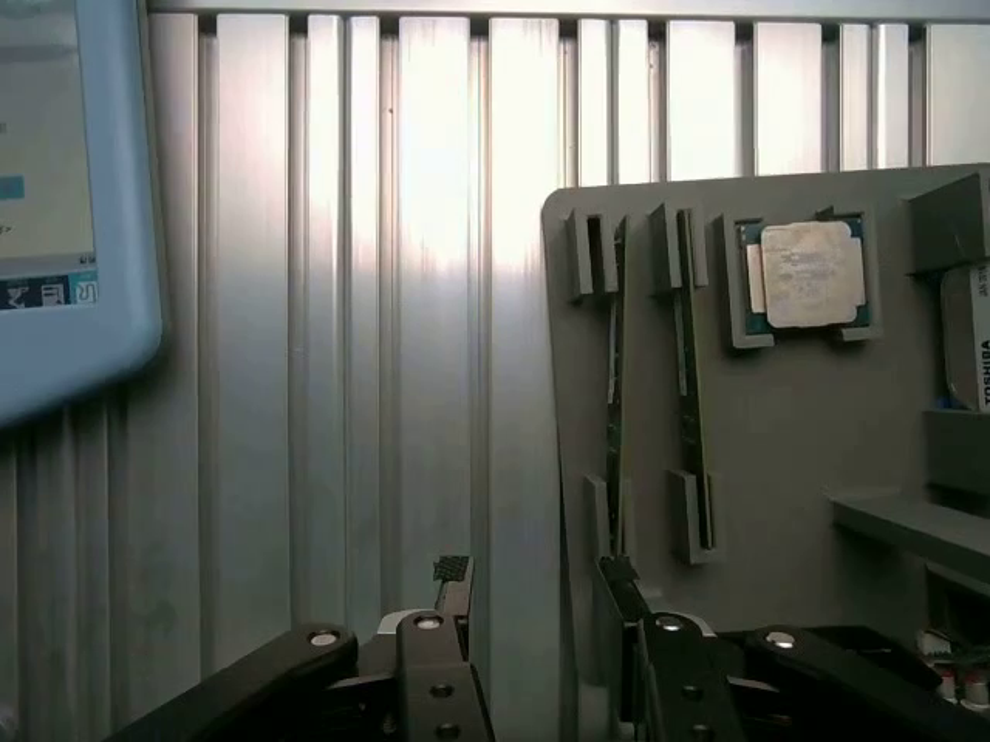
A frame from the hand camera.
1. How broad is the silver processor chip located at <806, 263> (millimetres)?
Maybe 50 mm.
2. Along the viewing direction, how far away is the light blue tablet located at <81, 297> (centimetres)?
Approximately 23 cm.
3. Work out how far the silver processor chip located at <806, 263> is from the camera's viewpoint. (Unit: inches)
The depth is 10 in.
